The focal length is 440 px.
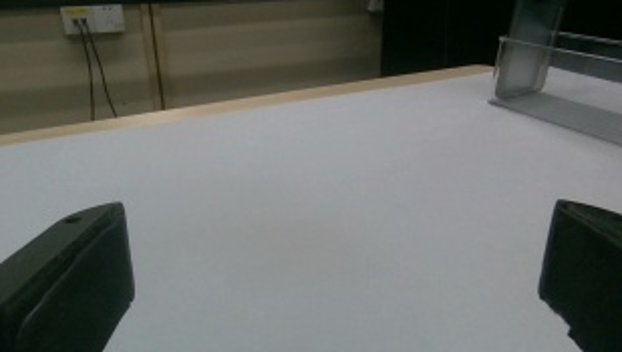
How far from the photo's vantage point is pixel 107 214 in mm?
82

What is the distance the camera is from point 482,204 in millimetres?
310

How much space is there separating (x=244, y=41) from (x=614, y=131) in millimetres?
1382

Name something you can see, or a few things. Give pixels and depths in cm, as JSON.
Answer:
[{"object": "tray", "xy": [608, 117], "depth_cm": 46.4}]

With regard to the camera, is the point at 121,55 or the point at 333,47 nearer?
the point at 121,55

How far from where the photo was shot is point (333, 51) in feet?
6.109

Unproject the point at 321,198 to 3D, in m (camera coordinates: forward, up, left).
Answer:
(0.310, -0.016, -0.007)

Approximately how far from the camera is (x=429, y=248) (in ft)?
0.858

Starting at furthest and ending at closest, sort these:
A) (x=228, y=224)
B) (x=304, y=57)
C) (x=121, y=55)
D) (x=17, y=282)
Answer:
(x=304, y=57), (x=121, y=55), (x=228, y=224), (x=17, y=282)

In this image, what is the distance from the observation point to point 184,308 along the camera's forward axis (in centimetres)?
21.0

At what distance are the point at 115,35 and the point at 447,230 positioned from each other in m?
1.373

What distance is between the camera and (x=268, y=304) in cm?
21.5

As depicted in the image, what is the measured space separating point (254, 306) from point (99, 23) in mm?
1348

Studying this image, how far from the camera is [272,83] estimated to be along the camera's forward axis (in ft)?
5.802

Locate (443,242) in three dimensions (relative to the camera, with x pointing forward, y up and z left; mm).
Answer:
(268, -41, -80)

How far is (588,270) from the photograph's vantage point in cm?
8.4

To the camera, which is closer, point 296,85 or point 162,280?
point 162,280

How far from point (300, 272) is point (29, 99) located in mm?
1380
